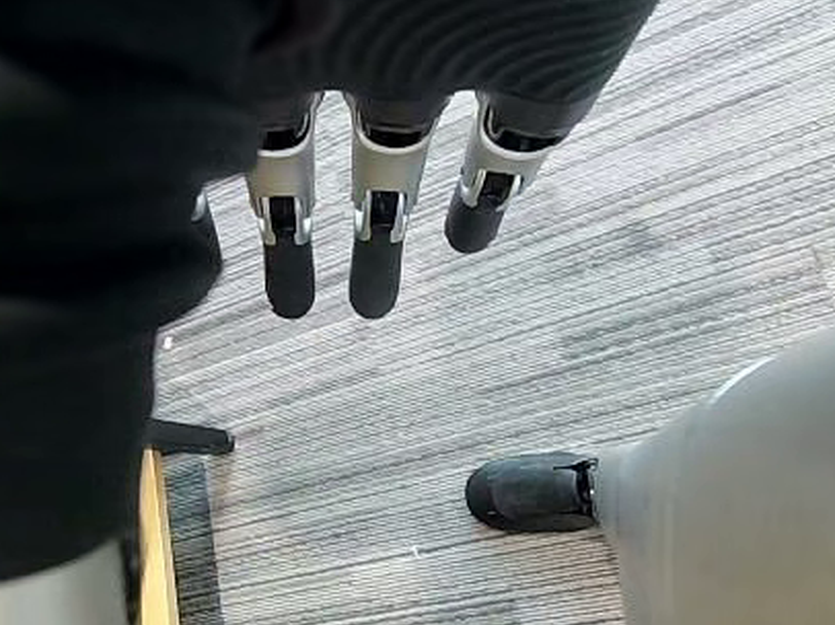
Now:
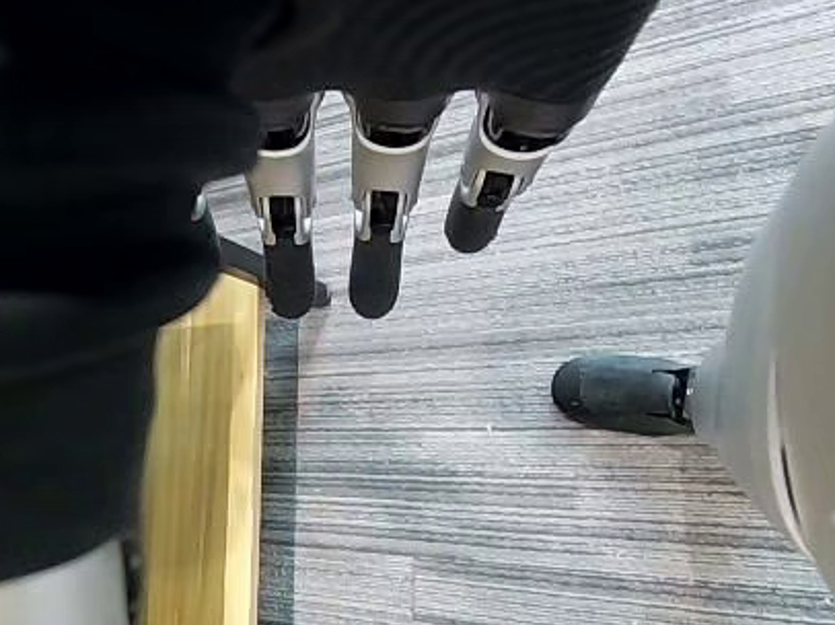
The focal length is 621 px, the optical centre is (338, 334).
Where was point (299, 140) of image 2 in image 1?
on the gripper
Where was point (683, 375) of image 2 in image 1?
[584, 468]
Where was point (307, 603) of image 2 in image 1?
out of view
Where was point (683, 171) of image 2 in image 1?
[537, 275]
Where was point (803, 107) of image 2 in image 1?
[624, 204]
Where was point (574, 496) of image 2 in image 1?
[513, 609]
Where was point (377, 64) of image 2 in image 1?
on the gripper
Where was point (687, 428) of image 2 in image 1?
[595, 521]
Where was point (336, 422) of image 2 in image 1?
[259, 574]
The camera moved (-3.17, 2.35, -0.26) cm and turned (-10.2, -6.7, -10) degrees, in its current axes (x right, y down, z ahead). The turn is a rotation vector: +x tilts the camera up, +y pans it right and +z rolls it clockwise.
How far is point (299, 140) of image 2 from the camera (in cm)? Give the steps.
In image 1: it moves with the camera, so can't triangulate
Depth: about 11.2 cm
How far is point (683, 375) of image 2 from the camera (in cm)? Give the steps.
In image 1: (584, 468)
Lens distortion: small
Corrected for the turn = (584, 468) rotated by (10.2, 6.7, 10) degrees = (645, 408)
Shift in x = 645 - 683 = -38 px
Pixels from centre = 645 - 338 = 307 px
Depth = (focal length * move right - pixels from centre * move ahead) / shift = (621 * (-3.17) - 307 * (-0.26)) / (-38) = (-1968.57 - (-79.82)) / (-38) = -1888.75 / (-38) = 49.7 cm
